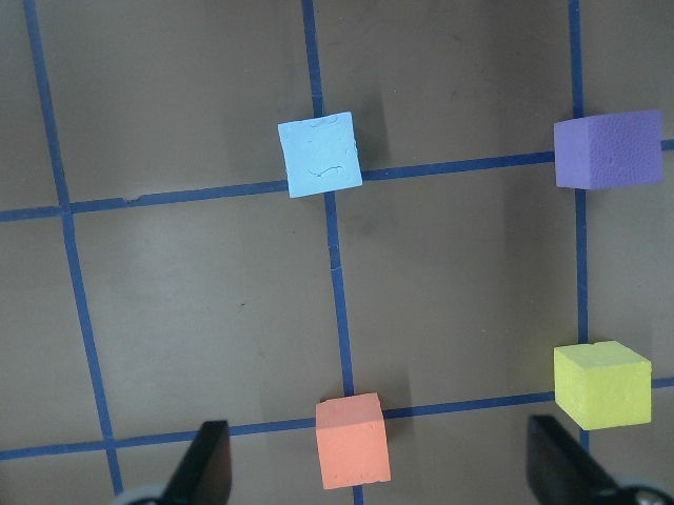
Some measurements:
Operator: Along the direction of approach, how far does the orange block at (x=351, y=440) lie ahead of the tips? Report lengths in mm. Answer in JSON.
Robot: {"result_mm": 259}
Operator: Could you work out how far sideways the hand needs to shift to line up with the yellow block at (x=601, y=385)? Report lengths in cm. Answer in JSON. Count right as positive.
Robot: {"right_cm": 21.9}
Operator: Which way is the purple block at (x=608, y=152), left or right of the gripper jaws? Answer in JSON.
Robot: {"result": "right"}
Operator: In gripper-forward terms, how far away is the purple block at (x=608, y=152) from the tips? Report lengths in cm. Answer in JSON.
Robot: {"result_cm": 24.9}
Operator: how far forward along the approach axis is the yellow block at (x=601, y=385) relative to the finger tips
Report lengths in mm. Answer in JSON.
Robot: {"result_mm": 264}
